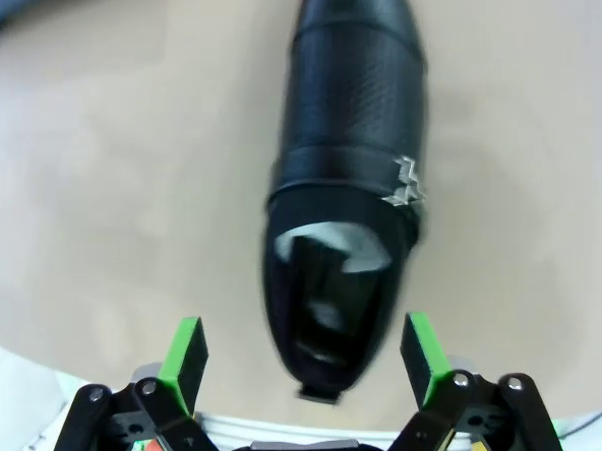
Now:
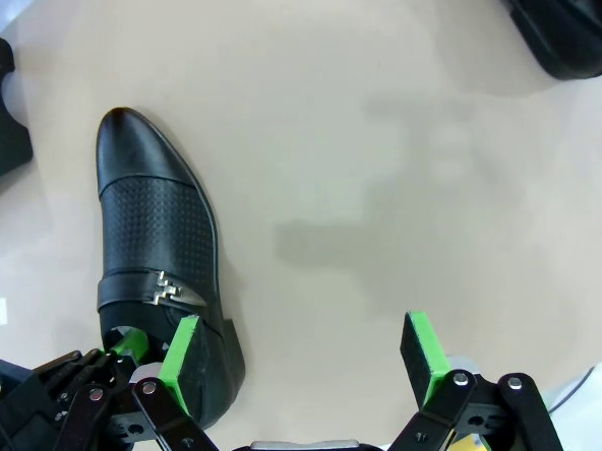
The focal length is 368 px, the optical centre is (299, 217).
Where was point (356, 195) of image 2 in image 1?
[565, 160]
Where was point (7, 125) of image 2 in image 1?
out of view
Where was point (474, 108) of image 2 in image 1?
out of view
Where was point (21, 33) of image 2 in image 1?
out of view
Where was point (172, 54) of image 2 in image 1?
out of view
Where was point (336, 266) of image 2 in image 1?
[521, 225]
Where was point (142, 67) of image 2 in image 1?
out of view
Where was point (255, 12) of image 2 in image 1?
out of view
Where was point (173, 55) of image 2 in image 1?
out of view
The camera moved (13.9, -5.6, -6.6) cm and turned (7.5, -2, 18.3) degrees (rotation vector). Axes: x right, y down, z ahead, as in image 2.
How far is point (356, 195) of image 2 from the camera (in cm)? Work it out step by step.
Same point in image 1: (565, 160)
Lens distortion: too large to triangulate
Depth by eye ≈ 28.4 cm
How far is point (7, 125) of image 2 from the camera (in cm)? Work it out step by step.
Same point in image 1: out of view, so can't triangulate
Depth by eye ≈ 29.6 cm
